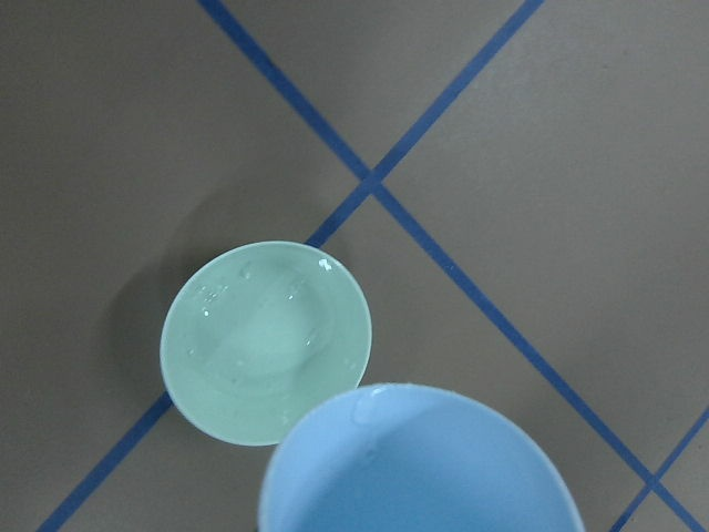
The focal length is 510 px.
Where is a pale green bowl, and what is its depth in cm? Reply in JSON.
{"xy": [267, 331], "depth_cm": 33.3}
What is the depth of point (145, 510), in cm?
33.2
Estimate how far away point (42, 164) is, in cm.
28.2
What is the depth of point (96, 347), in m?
0.307
